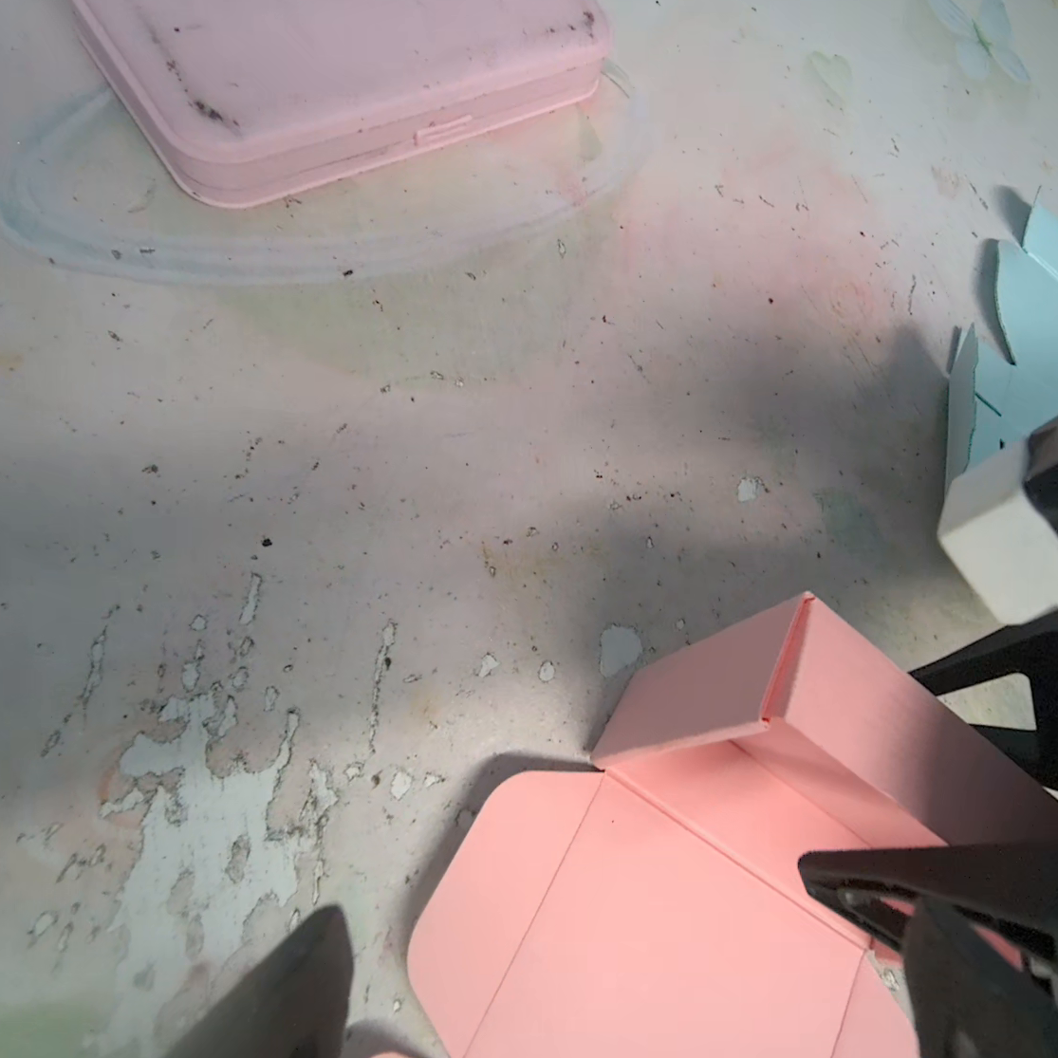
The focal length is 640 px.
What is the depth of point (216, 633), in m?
0.211
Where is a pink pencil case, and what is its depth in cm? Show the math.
Pixel: (290, 61)
Edge pixels: (103, 74), (599, 74)
Span in the image = 599 - 103 = 496 px
True span ≈ 19.5 cm
Distance from the camera = focal length · true span / span in the image = 640 · 19.5 / 496 = 25.2 cm
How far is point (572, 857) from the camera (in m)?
0.240
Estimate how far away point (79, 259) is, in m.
0.219
